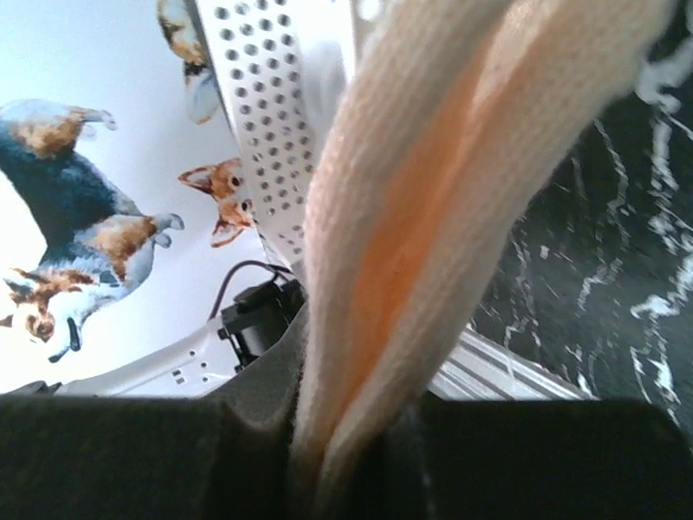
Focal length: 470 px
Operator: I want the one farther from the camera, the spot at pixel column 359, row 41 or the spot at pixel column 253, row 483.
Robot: spot at pixel column 359, row 41
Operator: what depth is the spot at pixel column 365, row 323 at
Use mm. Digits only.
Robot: 72
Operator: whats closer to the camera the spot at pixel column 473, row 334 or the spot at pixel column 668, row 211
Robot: spot at pixel column 668, row 211
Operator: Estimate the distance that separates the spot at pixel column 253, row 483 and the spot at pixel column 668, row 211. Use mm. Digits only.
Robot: 208
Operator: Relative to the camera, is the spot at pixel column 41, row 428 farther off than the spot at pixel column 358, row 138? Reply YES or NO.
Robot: NO
